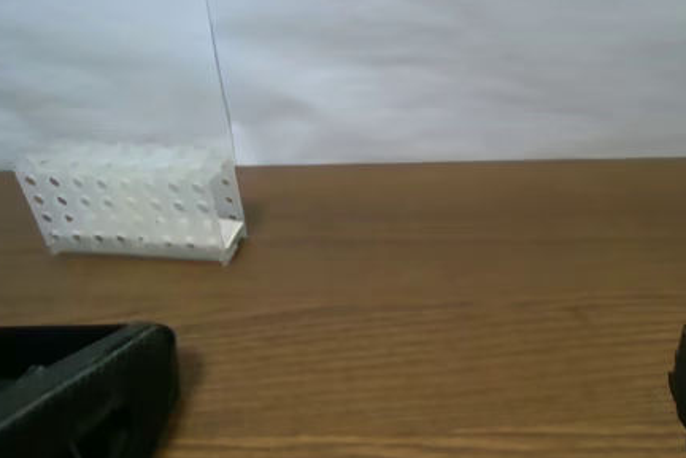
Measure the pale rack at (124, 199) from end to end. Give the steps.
Real size ≈ 18.8 cm
Endpoints: (24, 194), (241, 206)
Apparent size = √((241 - 24)² + (206 - 194)²) = 217 px
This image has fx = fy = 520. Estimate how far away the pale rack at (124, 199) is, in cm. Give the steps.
Depth = focal length × real size / apparent size = 520 × 18.8 / 217 = 45.1 cm
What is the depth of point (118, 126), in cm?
61.9
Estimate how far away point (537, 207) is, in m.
0.566
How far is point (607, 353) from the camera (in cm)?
38.1
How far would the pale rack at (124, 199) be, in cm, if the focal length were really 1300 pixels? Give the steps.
Depth = focal length × real size / apparent size = 1300 × 18.8 / 217 = 112.6 cm
